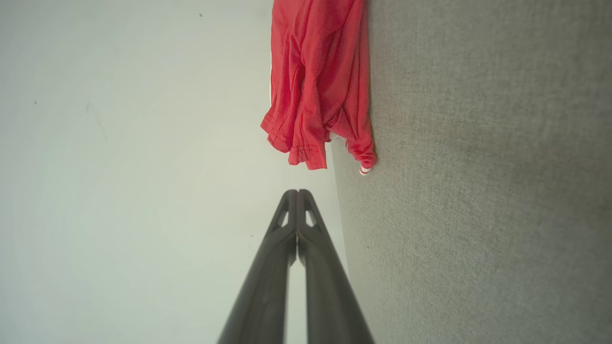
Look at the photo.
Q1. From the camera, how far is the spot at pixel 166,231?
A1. approximately 591 millimetres

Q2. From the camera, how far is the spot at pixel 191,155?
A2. approximately 529 millimetres

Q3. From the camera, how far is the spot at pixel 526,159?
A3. approximately 135 millimetres

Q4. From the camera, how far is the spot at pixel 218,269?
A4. approximately 663 millimetres

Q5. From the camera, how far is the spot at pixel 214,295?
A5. approximately 696 millimetres

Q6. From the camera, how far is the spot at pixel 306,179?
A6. approximately 600 millimetres

